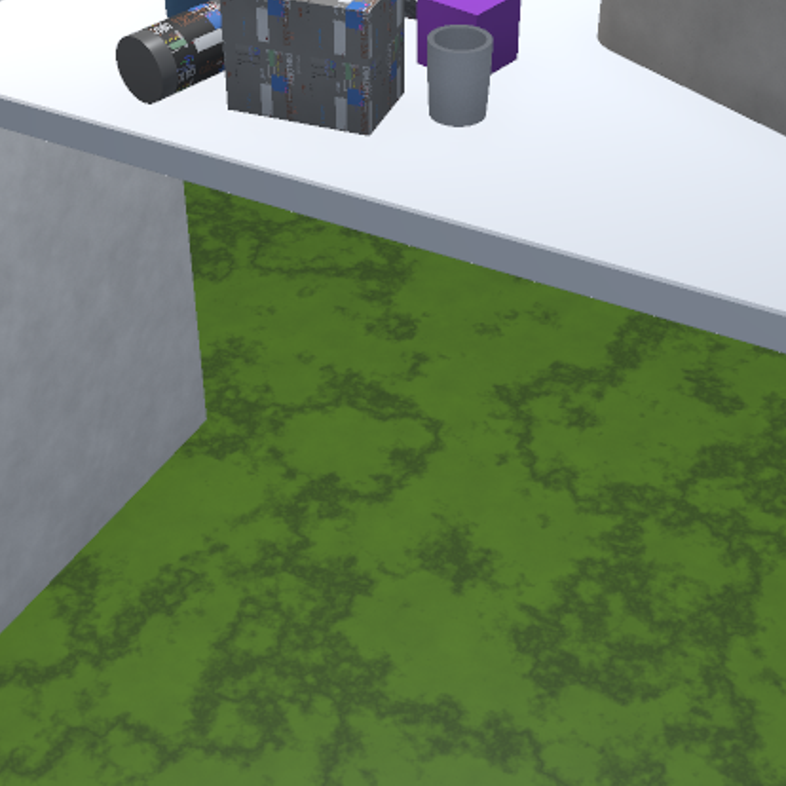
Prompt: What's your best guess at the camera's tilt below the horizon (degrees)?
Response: 39

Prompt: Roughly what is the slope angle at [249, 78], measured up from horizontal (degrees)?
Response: 90

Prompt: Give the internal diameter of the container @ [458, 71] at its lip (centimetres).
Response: 4

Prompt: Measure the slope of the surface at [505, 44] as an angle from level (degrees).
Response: 90

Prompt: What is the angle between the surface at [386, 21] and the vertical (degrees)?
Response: 0

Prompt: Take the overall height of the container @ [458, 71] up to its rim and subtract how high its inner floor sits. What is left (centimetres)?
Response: 5

